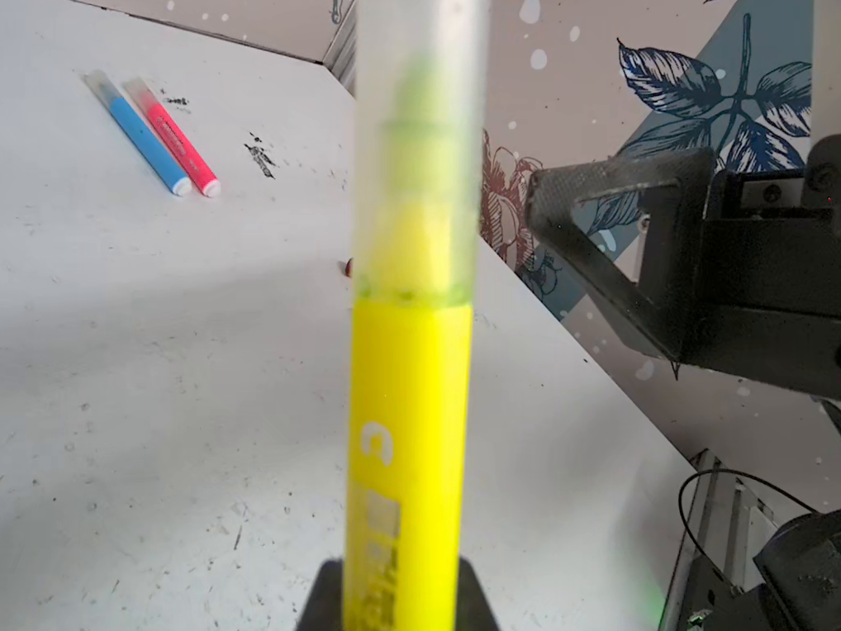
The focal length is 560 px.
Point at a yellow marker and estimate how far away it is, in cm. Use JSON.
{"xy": [414, 485], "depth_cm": 6.6}
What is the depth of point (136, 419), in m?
0.283
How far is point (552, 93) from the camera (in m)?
0.715
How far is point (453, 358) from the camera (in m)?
0.068
